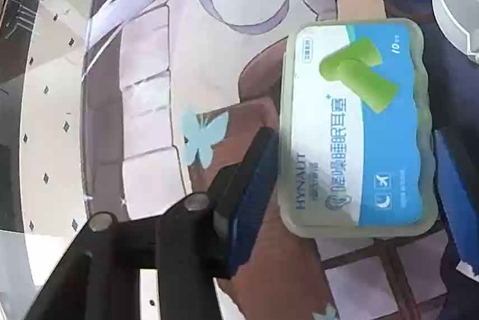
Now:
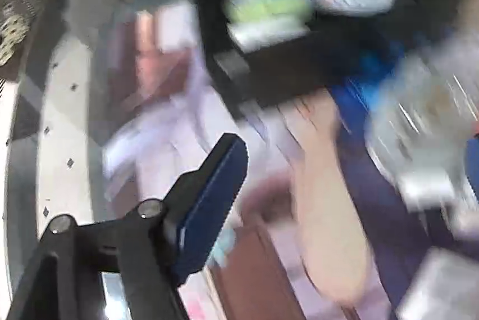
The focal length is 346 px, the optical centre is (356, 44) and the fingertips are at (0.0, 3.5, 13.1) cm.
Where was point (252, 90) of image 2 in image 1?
out of view
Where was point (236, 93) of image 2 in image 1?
out of view
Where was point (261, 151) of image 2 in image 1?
[281, 5]
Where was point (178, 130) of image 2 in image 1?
out of view
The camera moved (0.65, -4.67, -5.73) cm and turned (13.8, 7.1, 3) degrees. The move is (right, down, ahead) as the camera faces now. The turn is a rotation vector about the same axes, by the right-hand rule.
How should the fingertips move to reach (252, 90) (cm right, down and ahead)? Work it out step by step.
Same point in image 1: out of view, so can't triangulate
Estimated depth ~ 19.4 cm
Right of the camera ~ -6.0 cm
Down from the camera ~ 2.6 cm
From the fingertips = (right, down, depth) - fingertips = (-6.0, 2.6, 19.4) - (0.0, 3.5, 13.1) = (-6.0, -0.9, 6.3) cm
Between the fingers? no
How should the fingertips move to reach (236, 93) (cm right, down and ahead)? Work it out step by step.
Same point in image 1: out of view, so can't triangulate
Estimated depth ~ 18.9 cm
Right of the camera ~ -6.9 cm
Down from the camera ~ 2.8 cm
From the fingertips = (right, down, depth) - fingertips = (-6.9, 2.8, 18.9) - (0.0, 3.5, 13.1) = (-6.9, -0.7, 5.8) cm
Between the fingers? no
